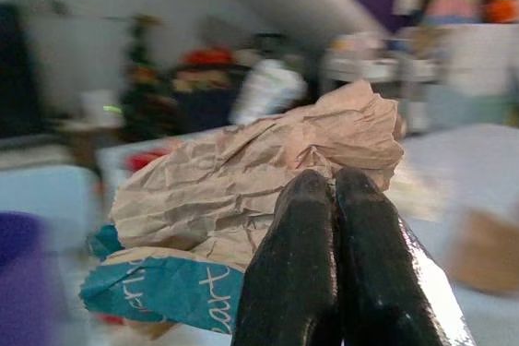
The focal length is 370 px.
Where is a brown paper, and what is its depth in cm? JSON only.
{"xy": [268, 172], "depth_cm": 12.8}
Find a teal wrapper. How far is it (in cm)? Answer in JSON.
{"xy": [157, 286], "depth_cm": 11.2}
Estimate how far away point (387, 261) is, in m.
0.06
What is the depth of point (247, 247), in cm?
11.8
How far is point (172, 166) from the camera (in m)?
0.14
